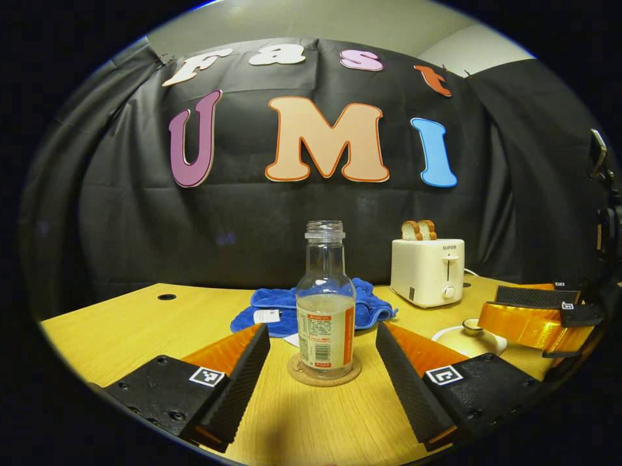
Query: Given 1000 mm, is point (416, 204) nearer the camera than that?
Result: Yep.
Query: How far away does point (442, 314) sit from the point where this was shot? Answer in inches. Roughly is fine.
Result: 12 in.
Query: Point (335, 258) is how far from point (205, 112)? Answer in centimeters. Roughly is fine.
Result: 56 cm.
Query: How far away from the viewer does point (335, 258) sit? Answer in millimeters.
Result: 186 mm.
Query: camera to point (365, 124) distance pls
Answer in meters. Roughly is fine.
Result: 0.51 m.
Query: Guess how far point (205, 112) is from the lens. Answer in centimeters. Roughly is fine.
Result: 42 cm.
